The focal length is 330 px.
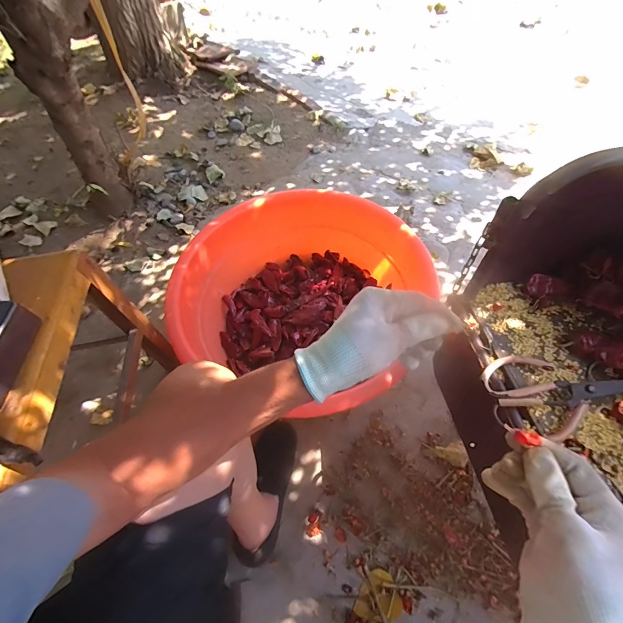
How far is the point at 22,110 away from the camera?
1545 millimetres

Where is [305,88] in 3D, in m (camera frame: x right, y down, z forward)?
(-0.028, -1.094, 1.635)

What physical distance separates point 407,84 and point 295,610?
2.13 meters

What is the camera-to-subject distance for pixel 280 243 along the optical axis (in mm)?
985

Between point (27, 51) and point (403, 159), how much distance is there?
120.5 cm

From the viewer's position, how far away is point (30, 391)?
1.387 feet

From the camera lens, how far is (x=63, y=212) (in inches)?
47.16

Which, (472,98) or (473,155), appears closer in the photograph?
(473,155)

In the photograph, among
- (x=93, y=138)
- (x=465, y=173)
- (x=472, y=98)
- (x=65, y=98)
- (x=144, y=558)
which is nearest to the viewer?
(x=144, y=558)

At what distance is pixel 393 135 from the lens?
1.48m

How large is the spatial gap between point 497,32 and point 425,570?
2.74 m

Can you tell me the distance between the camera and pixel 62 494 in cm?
24.1

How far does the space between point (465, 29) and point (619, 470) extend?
2.63 metres

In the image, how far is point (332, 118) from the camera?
4.803 feet

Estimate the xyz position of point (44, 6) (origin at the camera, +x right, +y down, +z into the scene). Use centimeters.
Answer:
(-51.4, -58.5, 63.9)

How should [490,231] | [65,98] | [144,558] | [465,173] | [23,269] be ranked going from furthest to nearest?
[465,173] > [65,98] > [23,269] > [490,231] > [144,558]

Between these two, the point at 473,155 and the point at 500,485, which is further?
the point at 473,155

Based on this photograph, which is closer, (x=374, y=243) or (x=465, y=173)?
(x=374, y=243)

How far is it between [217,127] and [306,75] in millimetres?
620

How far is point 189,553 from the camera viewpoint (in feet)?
1.17

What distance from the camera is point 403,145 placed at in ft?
4.74

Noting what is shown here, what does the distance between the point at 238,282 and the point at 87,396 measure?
499mm

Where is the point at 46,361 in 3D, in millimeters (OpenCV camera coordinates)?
(-359, 68, 451)
